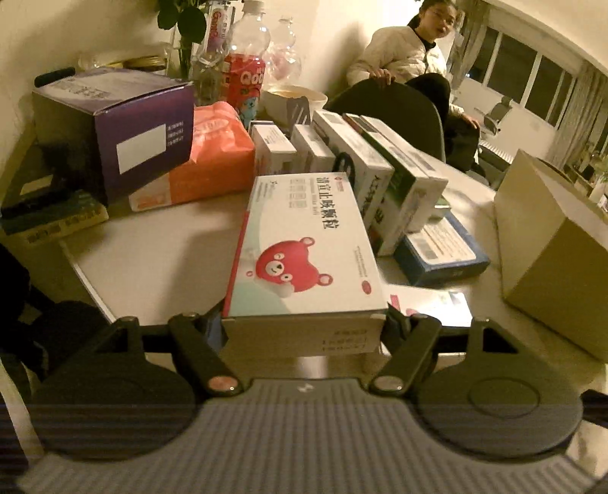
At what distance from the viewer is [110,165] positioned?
13.3 cm

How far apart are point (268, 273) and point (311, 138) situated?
0.177 metres

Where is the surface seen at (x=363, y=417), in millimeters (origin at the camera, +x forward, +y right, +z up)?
(50, 12, -38)

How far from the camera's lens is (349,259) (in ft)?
0.443

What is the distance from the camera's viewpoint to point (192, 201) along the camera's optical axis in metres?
0.265

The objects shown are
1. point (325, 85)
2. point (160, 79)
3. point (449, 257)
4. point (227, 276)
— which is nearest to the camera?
point (160, 79)

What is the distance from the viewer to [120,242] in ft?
0.673

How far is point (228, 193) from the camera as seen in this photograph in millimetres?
285

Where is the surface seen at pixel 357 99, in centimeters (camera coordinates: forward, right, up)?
(86.5, 17.7, 46.3)

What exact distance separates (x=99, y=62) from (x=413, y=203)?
468 millimetres

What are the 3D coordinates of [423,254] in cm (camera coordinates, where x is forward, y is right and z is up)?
(24.2, 10.7, -1.5)

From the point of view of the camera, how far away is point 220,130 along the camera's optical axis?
0.245 m

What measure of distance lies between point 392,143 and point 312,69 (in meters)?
0.814

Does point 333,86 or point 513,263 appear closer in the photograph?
point 513,263

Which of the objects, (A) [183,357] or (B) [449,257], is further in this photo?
(B) [449,257]

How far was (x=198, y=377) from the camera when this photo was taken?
6.4 centimetres

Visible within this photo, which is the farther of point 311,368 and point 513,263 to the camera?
point 513,263

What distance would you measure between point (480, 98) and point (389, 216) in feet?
15.146

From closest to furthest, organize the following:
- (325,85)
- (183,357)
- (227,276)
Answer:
1. (183,357)
2. (227,276)
3. (325,85)

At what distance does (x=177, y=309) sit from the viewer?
0.176 meters

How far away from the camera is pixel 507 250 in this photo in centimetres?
27.9

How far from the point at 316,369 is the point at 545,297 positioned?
0.249m

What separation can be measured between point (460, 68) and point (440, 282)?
4.606 meters
